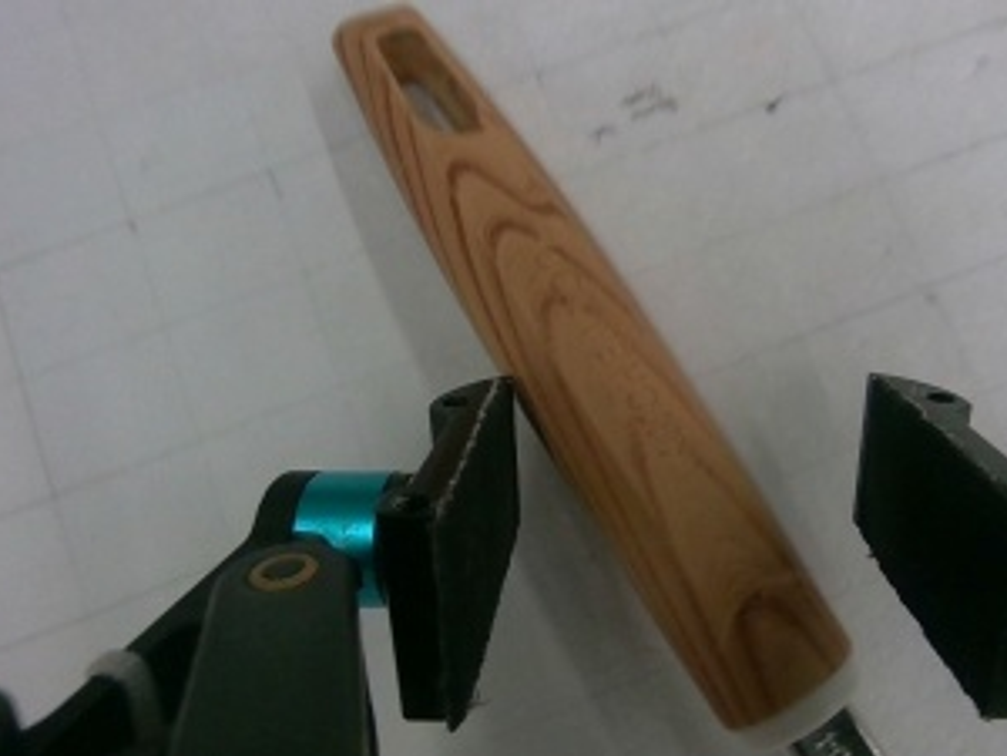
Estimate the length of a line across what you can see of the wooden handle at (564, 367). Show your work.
Physical span: about 1.9 cm
Edge pixels: (522, 394), (641, 319)
Span in the image = sqrt((641 - 522)^2 + (394 - 319)^2) = 141 px
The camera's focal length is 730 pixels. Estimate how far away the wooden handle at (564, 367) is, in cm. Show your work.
Distance = focal length * physical span / span in the image = 730 * 1.9 / 141 = 9.8 cm
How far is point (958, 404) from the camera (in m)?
0.09
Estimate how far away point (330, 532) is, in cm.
7.0
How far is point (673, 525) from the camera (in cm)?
9.2
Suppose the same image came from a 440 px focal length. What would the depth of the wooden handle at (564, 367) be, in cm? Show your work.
Distance = focal length * physical span / span in the image = 440 * 1.9 / 141 = 5.9 cm
